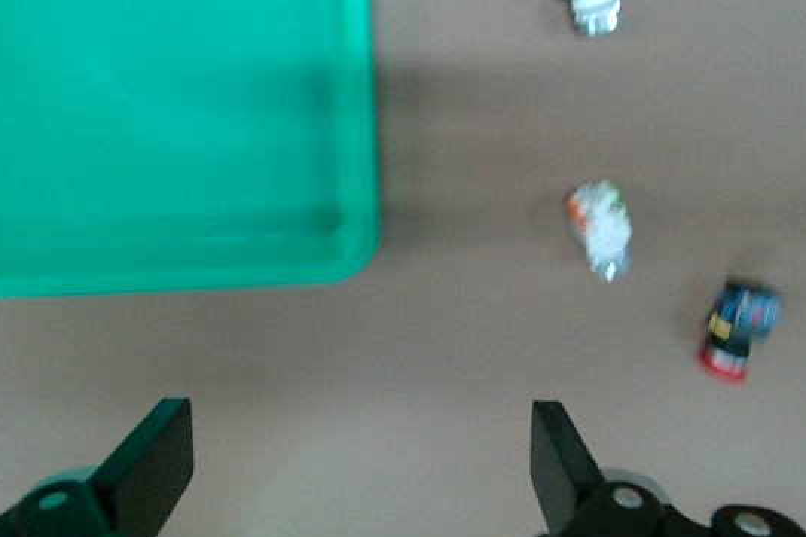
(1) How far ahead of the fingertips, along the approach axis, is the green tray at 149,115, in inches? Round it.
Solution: 9 inches
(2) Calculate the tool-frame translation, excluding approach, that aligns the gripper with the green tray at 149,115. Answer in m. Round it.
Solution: 0.16 meters to the left and 0.10 meters up
